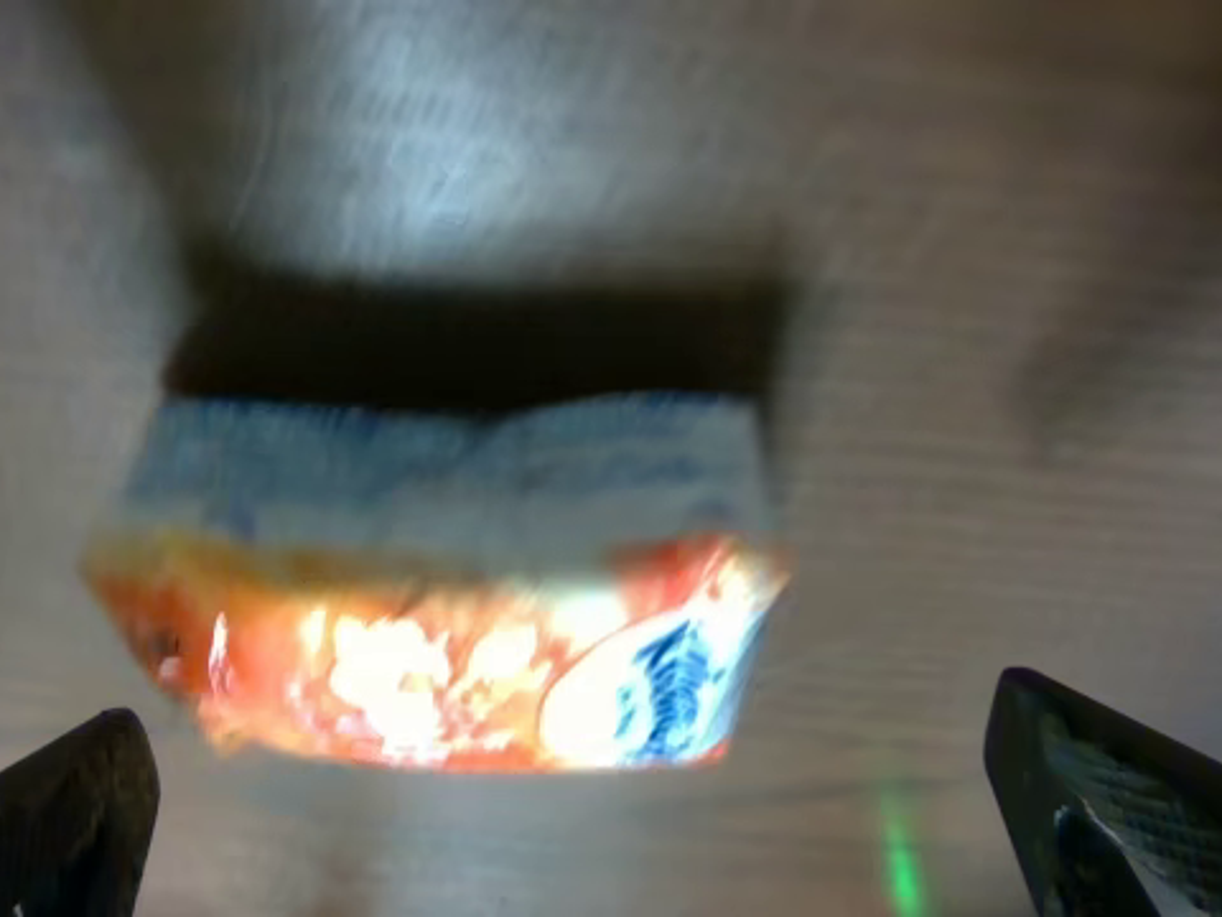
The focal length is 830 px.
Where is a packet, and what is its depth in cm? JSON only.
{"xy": [444, 594], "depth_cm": 8.1}
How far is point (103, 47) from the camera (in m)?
0.069
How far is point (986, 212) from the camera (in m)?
0.080
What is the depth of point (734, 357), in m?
0.095
